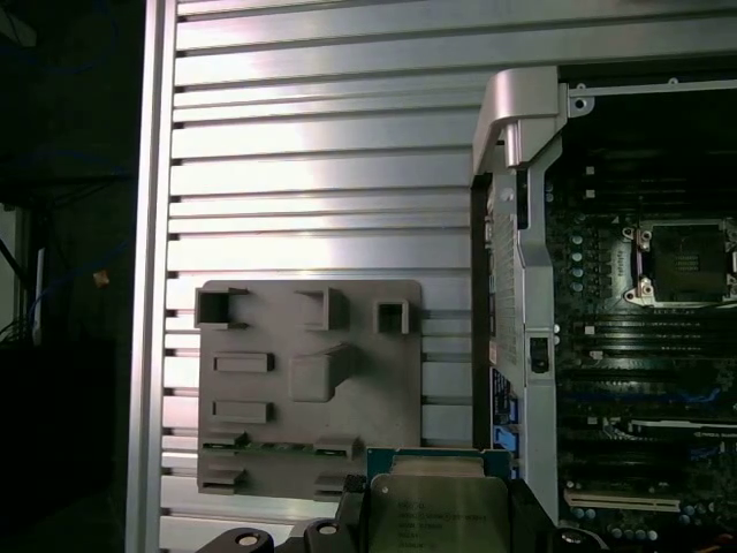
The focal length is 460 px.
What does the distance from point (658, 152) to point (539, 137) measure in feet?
0.570

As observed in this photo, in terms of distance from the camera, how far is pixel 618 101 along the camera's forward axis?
25.7cm

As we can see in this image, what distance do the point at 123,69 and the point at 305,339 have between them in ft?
4.658

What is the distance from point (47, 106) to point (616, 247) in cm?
172.5

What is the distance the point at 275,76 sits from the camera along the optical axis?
0.461 metres

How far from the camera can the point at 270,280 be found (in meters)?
0.445

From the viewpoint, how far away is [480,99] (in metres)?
0.428

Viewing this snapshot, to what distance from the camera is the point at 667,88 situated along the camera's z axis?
246 mm

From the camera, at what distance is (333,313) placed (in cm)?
40.6

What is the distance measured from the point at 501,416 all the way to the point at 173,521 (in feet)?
1.117

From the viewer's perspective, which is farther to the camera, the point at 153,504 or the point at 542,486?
the point at 153,504

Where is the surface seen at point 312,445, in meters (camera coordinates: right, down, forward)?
(-0.052, 0.151, 0.426)

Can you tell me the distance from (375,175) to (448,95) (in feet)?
0.337

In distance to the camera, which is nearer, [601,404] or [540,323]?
[540,323]

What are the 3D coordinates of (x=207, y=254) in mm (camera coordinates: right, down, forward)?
(-164, -30, 465)

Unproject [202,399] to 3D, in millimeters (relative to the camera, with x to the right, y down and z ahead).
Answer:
(-161, 112, 440)

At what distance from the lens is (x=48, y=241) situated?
139.4 cm

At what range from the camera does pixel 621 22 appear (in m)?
0.412

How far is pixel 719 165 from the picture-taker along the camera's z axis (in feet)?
1.205

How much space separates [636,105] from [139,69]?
1553 millimetres

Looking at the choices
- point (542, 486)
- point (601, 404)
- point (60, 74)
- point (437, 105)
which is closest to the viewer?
point (542, 486)

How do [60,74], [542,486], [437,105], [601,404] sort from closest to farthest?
1. [542,486]
2. [601,404]
3. [437,105]
4. [60,74]

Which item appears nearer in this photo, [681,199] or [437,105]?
[681,199]
